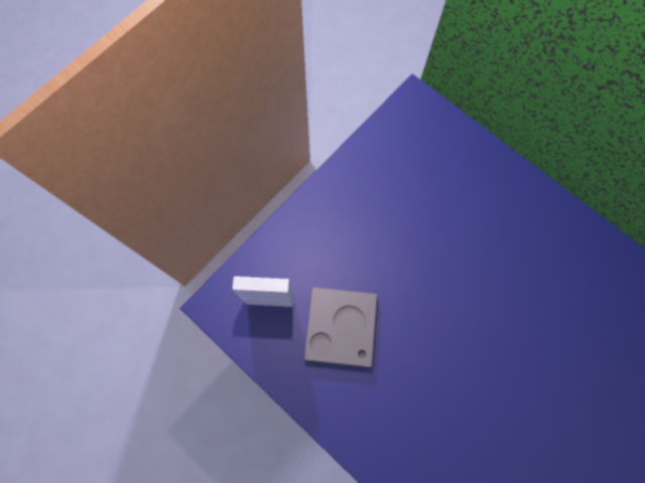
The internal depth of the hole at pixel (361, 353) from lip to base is 12mm.
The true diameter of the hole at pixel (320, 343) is 35mm.
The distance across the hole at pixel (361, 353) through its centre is 13mm.
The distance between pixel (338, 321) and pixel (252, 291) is 168mm.
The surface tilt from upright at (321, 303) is 90°.
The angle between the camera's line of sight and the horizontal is 74°.
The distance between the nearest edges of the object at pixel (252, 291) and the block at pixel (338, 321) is 28mm.
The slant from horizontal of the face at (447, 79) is 90°.
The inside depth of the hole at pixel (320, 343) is 7mm.
